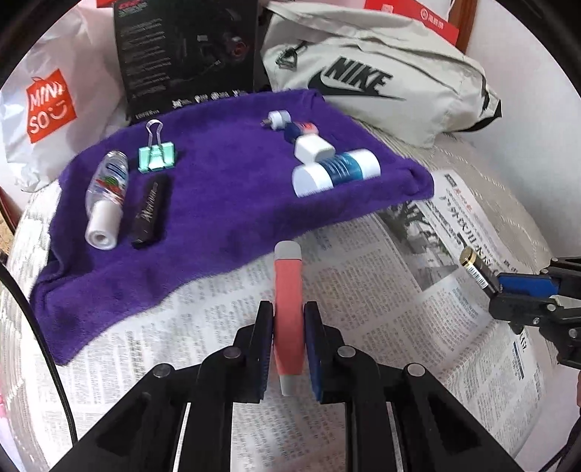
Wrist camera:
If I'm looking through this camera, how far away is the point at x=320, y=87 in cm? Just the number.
29.1
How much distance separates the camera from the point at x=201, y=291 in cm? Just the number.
14.5
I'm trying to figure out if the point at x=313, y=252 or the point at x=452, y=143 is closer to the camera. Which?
point at x=313, y=252
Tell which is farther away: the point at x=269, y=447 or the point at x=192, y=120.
point at x=192, y=120
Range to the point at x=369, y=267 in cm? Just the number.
16.8
